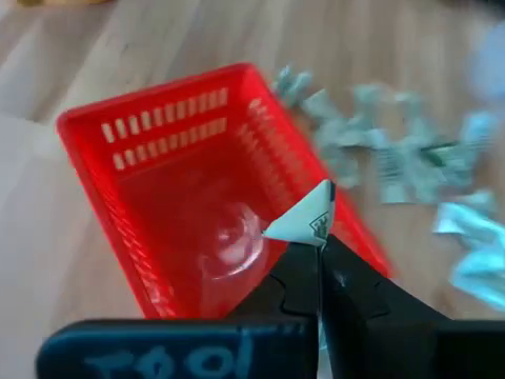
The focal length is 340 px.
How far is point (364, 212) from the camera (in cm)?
25.4
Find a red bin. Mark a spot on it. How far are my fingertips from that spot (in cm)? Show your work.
Where the fingertips would meet: at (320, 252), depth ≈ 11.0 cm
Red bin: at (161, 148), depth ≈ 21.3 cm
Forward = object depth - fingertip depth = 21.3 - 11.0 = 10.3 cm
Right of the fingertips ≈ -9.0 cm
Down from the fingertips ≈ -4.6 cm
Distance = √(forward² + right² + down²) = √(10.3² + (-9.0)² + (-4.6)²) = 14.4 cm
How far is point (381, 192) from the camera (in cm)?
26.6
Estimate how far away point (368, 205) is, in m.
0.258
